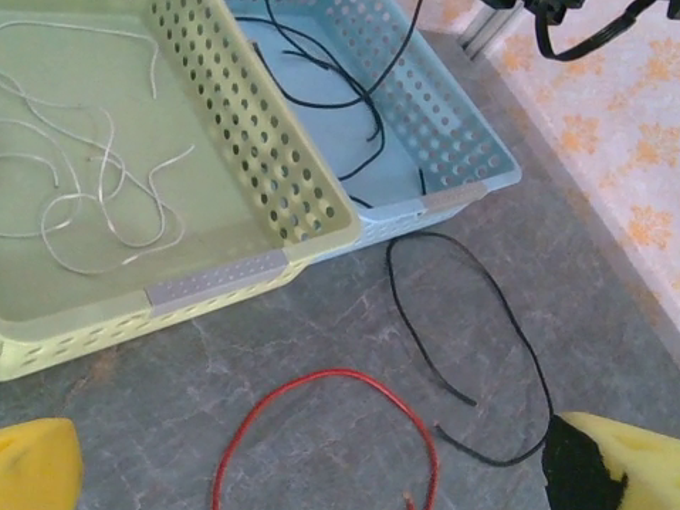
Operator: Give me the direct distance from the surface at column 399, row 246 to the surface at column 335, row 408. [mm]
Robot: 165mm
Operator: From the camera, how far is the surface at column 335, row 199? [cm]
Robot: 34.5cm
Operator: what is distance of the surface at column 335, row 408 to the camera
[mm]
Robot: 365mm
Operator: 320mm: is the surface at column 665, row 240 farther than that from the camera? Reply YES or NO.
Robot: YES
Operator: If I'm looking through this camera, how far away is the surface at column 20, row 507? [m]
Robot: 0.075m
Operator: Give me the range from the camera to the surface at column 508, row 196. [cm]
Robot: 61.4cm
